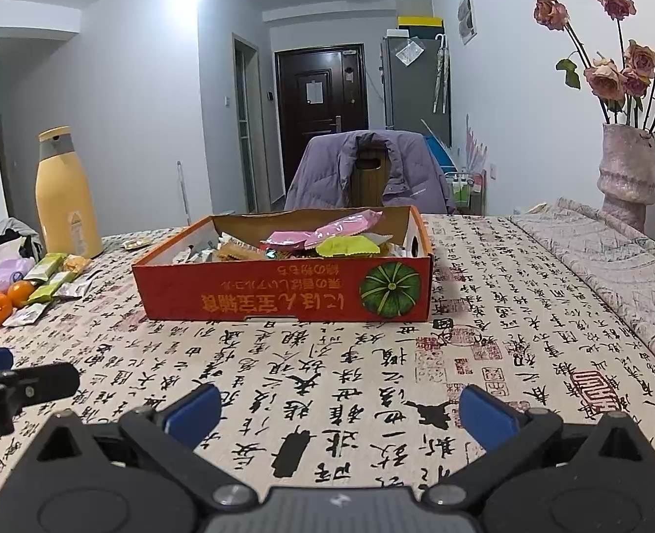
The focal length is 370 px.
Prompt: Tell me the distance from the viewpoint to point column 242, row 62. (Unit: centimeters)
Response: 370.2 centimeters

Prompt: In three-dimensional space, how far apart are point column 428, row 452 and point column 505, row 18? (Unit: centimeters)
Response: 187.7 centimeters

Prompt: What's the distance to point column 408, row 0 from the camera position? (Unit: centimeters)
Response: 305.3 centimeters

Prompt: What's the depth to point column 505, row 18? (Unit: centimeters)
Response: 129.6 centimeters

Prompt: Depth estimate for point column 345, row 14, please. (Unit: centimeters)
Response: 398.3 centimeters

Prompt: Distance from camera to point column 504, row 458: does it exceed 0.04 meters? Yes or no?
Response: yes

